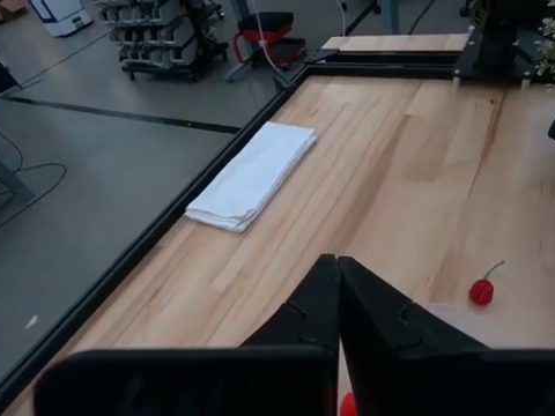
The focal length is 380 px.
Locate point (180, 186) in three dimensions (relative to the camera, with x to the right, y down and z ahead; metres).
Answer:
(-0.569, -0.127, 2.272)

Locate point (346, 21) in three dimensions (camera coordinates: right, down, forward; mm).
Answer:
(604, -1630, 3234)

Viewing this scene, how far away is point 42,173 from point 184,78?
1.407 meters

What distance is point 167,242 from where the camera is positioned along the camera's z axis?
22.26 inches

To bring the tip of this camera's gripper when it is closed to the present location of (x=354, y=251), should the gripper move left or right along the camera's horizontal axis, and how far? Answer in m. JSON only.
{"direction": "right", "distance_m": 0.078}

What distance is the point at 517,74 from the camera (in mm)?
594

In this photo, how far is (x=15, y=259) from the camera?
2.209m

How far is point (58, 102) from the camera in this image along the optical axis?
12.701 ft

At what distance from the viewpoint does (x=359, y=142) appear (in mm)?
608

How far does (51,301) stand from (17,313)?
17.1 cm

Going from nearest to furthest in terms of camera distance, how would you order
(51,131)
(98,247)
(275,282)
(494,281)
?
1. (494,281)
2. (275,282)
3. (98,247)
4. (51,131)

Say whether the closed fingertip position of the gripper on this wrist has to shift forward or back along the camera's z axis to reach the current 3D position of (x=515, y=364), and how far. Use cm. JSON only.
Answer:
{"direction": "back", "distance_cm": 7.5}

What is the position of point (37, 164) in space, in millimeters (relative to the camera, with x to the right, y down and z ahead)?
(-1850, -335, 3006)

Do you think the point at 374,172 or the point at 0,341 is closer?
the point at 374,172

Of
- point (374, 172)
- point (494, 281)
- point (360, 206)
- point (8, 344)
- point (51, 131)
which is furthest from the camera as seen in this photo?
point (51, 131)

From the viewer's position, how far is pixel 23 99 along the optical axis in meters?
4.201

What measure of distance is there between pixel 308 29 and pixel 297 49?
0.463 metres

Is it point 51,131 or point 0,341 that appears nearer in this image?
point 0,341

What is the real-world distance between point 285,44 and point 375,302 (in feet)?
10.348

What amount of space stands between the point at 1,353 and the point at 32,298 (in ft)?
0.915

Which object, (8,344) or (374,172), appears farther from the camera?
(8,344)

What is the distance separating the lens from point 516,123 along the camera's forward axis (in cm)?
54.0

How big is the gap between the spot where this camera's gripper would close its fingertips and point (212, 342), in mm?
355

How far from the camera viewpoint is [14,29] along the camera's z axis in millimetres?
5450

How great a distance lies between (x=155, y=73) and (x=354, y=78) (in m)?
3.230

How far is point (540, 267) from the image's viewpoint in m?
0.374

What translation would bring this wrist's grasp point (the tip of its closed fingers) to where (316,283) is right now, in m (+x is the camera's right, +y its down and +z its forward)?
(-0.009, -0.003, -0.023)
